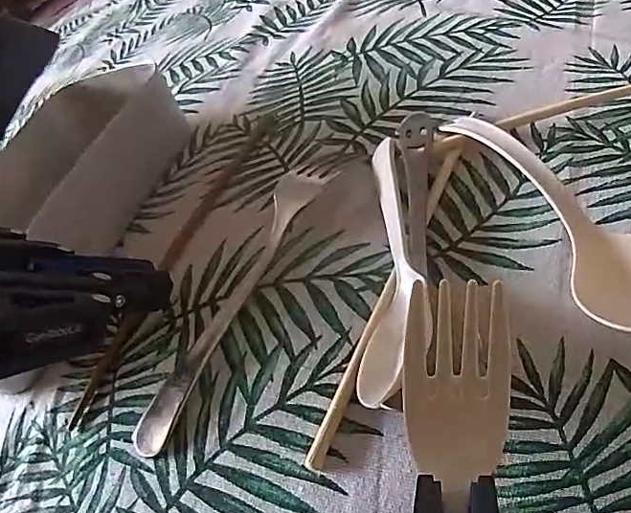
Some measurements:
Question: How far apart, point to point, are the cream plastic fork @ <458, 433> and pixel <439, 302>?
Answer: In the real scene, the cream plastic fork @ <458, 433> and pixel <439, 302> are separated by 3.6 cm, point to point.

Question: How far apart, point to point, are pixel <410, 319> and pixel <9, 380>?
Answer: In the real scene, pixel <410, 319> and pixel <9, 380> are separated by 22.7 cm, point to point.

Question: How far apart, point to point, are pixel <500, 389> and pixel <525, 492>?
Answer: In the real scene, pixel <500, 389> and pixel <525, 492> are separated by 5.2 cm, point to point.

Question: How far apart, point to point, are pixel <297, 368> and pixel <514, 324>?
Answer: In the real scene, pixel <297, 368> and pixel <514, 324> are separated by 8.4 cm, point to point.

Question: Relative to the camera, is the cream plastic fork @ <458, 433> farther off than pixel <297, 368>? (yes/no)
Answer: no

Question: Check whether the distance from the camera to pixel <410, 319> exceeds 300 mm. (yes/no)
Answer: no

